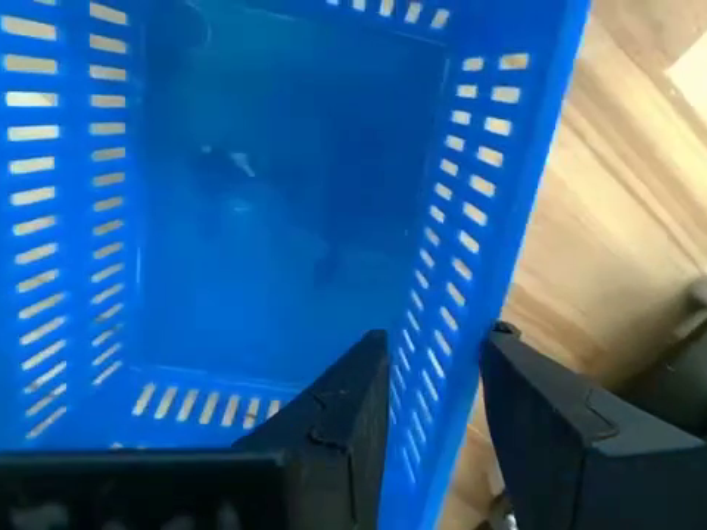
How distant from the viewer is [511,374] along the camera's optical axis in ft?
0.27

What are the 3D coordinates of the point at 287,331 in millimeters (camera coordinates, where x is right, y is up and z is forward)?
(-23, -24, 173)

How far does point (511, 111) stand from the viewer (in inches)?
3.90

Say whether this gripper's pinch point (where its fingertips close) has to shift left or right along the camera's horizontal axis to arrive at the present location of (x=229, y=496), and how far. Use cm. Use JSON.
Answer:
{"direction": "left", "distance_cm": 2.9}

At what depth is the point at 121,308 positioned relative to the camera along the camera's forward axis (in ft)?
0.53

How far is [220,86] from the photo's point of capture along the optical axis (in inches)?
5.74

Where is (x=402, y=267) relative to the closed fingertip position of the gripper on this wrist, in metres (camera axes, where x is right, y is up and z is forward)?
(-0.003, 0.018, 0.056)

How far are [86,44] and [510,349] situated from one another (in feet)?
0.41

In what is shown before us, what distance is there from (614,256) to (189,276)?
0.495ft

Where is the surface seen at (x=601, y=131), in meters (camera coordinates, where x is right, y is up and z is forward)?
(0.083, 0.044, 0.152)

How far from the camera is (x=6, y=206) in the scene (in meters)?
0.11

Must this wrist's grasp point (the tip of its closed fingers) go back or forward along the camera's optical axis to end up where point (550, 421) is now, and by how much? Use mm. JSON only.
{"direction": "back", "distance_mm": 40}

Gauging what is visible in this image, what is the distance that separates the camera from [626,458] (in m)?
0.05

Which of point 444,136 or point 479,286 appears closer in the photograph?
point 479,286

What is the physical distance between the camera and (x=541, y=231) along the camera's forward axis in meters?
0.16

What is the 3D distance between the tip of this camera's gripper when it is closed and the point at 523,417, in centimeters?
3.2

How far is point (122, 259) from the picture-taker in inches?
6.17

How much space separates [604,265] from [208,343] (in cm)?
14.7

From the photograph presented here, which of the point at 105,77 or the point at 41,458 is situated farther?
the point at 105,77

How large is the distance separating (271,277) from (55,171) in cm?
6.9

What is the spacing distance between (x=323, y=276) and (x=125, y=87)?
0.265 feet

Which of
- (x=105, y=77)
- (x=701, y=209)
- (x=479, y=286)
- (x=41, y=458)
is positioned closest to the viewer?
(x=41, y=458)

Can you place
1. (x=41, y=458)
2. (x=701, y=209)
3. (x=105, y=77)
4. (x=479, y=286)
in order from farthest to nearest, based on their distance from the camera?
(x=701, y=209), (x=105, y=77), (x=479, y=286), (x=41, y=458)

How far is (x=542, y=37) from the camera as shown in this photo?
8.9 centimetres

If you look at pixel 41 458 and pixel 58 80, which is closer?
pixel 41 458

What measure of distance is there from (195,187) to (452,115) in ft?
0.27

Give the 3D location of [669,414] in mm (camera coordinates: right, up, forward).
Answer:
(108, -51, 154)
